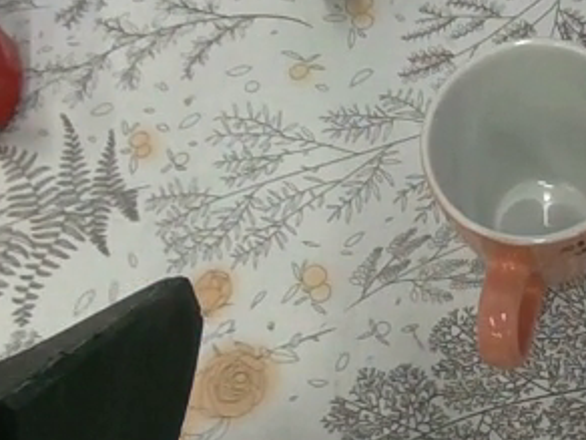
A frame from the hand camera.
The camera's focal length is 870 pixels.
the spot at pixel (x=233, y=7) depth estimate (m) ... 0.419
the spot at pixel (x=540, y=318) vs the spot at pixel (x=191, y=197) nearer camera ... spot at pixel (x=540, y=318)
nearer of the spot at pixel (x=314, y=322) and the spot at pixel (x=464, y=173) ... spot at pixel (x=464, y=173)
